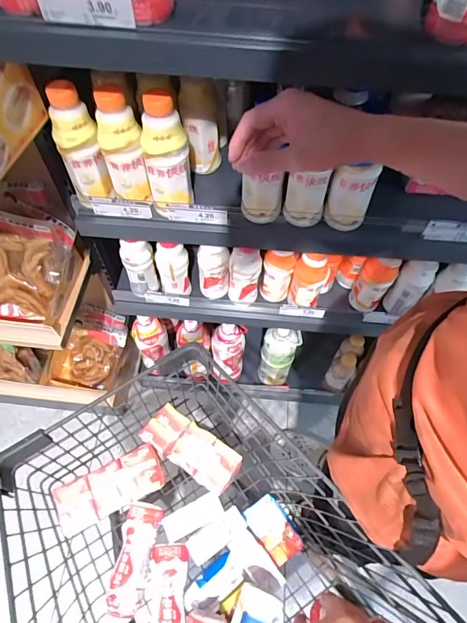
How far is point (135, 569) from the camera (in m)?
0.678
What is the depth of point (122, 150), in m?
0.577
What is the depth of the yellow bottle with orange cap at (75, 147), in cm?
60.7
